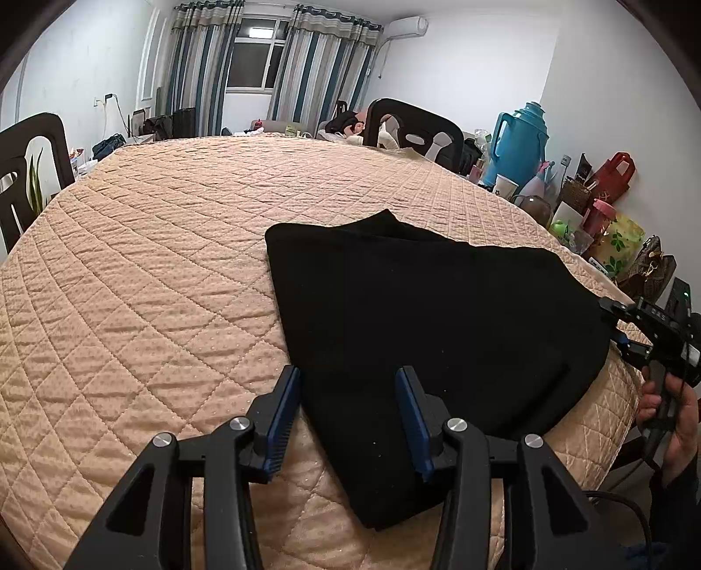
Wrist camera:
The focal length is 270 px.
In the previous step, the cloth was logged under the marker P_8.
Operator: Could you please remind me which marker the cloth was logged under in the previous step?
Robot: Marker P_8
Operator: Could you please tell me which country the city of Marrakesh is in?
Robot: Morocco
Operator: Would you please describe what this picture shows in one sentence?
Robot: A dark gripper reaches toward a folded black cloth item on a quilted, peach-colored surface, while a hand holds another device at the right and a room with curtains, chairs and assorted items lies behind.
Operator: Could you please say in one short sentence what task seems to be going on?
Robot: Grippers seem to be folding or handling a black garment.
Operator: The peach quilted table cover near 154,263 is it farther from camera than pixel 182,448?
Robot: Yes.
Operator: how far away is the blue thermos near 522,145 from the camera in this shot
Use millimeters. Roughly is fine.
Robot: 601 mm.
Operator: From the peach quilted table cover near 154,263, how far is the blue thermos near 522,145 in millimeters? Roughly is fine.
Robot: 939 mm.
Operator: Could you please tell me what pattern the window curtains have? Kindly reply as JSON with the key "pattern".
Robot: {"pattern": "vertical stripes"}
